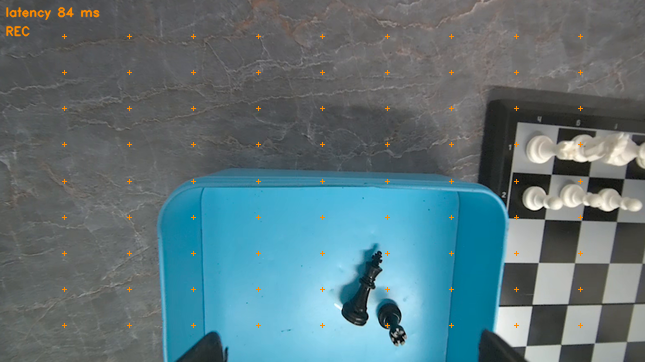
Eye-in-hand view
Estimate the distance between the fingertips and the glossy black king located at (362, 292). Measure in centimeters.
10.7 cm
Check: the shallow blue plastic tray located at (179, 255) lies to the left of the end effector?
yep
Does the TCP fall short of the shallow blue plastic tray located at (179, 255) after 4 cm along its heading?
yep
